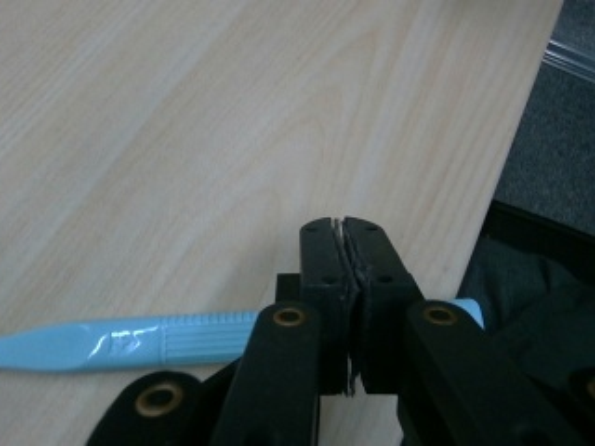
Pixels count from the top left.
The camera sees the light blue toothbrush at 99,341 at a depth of 4 in.
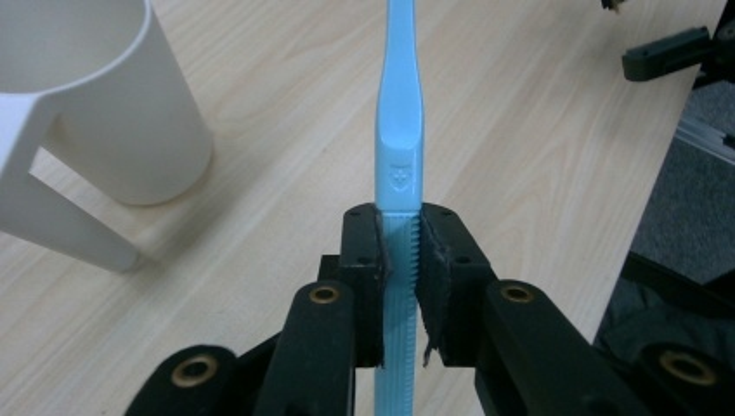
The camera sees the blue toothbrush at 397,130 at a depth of 3 in.
